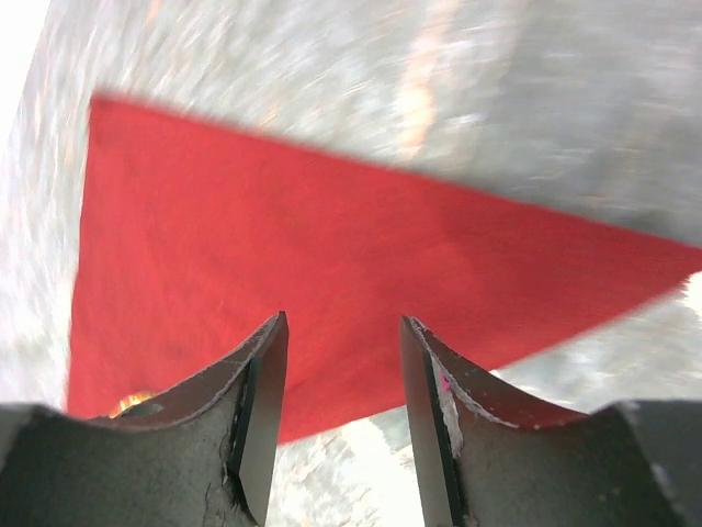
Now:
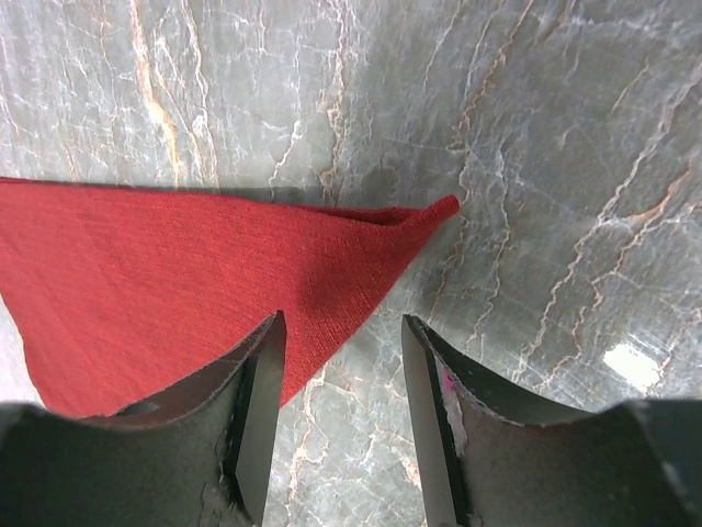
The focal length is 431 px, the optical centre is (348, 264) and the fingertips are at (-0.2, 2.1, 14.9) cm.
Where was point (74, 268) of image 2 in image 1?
[208, 208]
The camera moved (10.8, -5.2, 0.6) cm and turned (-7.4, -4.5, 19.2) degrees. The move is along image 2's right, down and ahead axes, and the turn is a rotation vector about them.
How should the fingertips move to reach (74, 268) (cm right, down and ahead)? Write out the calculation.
Same point in image 1: (208, 208)
Lens distortion: small
Without the rotation = (208, 208) rotated by (7.4, 4.5, -19.2) degrees = (222, 197)
Shift in x = 222 - 74 = 148 px
Pixels from centre = 222 - 348 = -126 px
Depth = (focal length × move right - pixels from centre × move ahead) / shift = (431 × 10.8 - (-126) × 0.6) / 148 = (4654.8 - (-75.6)) / 148 = 4730.4 / 148 = 32.0 cm
Right of the camera ≈ -20.7 cm
Down from the camera ≈ 0.3 cm
Offset = (right, down, depth) - fingertips = (-20.7, 0.3, 32.0) - (-0.2, 2.1, 14.9) = (-20.5, -1.8, 17.1) cm
If I closed now, would that point be between the fingertips? no
